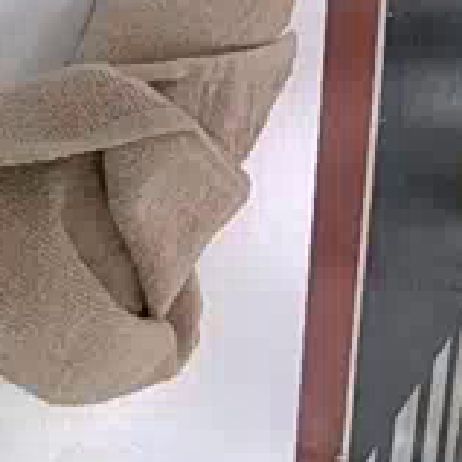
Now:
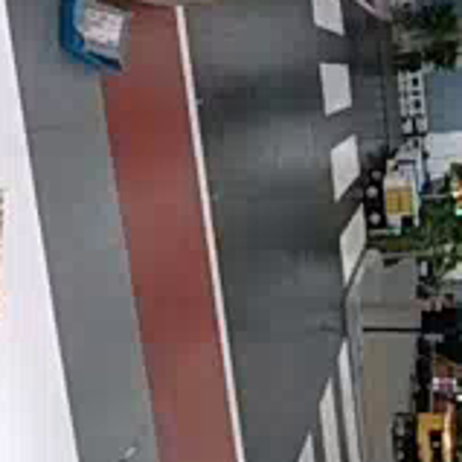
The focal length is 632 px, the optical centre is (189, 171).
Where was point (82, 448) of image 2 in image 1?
hidden
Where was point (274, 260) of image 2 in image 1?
[425, 203]
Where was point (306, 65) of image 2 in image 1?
out of view
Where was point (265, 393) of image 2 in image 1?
[387, 334]
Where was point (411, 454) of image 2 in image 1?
out of view
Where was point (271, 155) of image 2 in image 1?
[446, 92]
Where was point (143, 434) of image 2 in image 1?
hidden
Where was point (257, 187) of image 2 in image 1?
[425, 122]
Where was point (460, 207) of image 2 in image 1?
out of view
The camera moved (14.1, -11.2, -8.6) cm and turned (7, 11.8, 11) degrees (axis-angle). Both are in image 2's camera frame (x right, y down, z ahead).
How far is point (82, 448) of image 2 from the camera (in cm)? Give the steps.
Same point in image 1: hidden, so can't triangulate
Depth ≈ 206.0 cm
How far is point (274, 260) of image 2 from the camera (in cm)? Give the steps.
Same point in image 1: (425, 203)
Lens distortion: small
With the camera's turn undone = (425, 203) rotated by (-7, -11.8, -11) degrees = (296, 245)
Shift in x = 296 − 274 = 22 px
Pixels from centre = 296 − 189 = 107 px
Depth = (focal length × move right − pixels from centre × move ahead) ÷ shift = (632 × 14.1 − 107 × (-8.6)) ÷ 22 = (8911.2 − (-920.2)) ÷ 22 = 9831.4 ÷ 22 = 446.9 cm
